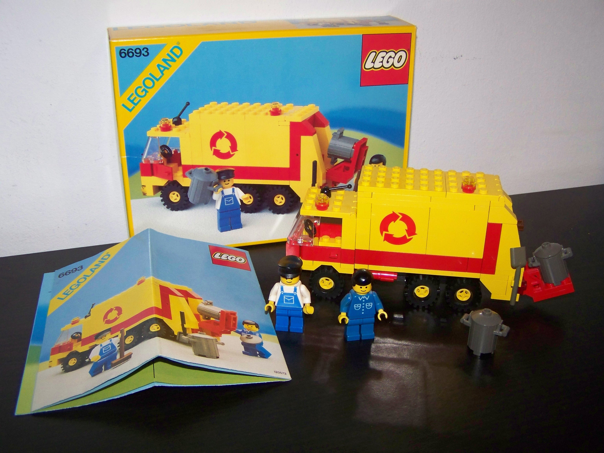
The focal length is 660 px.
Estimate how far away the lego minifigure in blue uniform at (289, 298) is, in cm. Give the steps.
Edges: (299, 257), (277, 331)
Actual span ≈ 4.2 cm
Span in pixels = sqrt((299 - 277)^2 + (331 - 257)^2) = 77 px
Depth = focal length * actual span / span in pixels = 660 * 4.2 / 77 = 36.0 cm
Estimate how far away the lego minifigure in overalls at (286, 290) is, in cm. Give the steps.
Edges: (299, 257), (278, 331)
Actual span ≈ 4.2 cm
Span in pixels = sqrt((299 - 278)^2 + (331 - 257)^2) = 77 px
Depth = focal length * actual span / span in pixels = 660 * 4.2 / 77 = 36.0 cm
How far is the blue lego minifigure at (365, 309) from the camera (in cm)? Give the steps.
Edges: (362, 268), (362, 339)
Actual span ≈ 3.8 cm
Span in pixels = 339 - 268 = 71 px
Depth = focal length * actual span / span in pixels = 660 * 3.8 / 71 = 35.3 cm
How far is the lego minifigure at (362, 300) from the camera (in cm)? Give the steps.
Edges: (362, 268), (362, 339)
Actual span ≈ 3.8 cm
Span in pixels = 339 - 268 = 71 px
Depth = focal length * actual span / span in pixels = 660 * 3.8 / 71 = 35.3 cm
